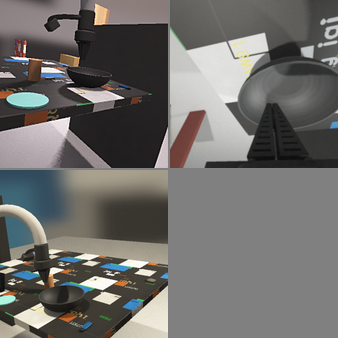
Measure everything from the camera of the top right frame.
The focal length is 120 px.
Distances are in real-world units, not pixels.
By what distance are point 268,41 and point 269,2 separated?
0.048 meters

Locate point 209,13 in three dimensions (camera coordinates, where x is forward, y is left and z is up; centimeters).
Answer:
(15.5, 5.7, 9.2)

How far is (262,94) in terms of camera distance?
0.245 metres

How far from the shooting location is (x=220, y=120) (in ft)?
5.906

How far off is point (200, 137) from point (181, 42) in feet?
8.269

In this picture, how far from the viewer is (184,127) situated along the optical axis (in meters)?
1.497

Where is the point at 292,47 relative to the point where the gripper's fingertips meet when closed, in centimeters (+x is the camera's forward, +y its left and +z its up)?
(5.4, -4.2, 8.2)

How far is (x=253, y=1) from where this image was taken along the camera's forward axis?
0.142 meters

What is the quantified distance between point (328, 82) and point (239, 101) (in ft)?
0.504

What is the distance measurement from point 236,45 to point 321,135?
652mm

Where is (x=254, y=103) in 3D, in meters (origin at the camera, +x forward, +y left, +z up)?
(0.240, -0.001, -0.041)

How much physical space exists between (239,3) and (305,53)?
0.395 feet

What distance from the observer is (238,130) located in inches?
79.73

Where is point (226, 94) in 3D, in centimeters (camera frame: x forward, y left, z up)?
(26.5, 6.0, -2.3)

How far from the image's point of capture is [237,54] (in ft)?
0.636

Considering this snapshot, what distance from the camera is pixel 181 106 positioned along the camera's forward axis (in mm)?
1598

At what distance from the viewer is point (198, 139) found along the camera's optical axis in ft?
7.740

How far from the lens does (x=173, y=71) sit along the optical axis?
3.906 ft

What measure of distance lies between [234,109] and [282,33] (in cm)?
21.5
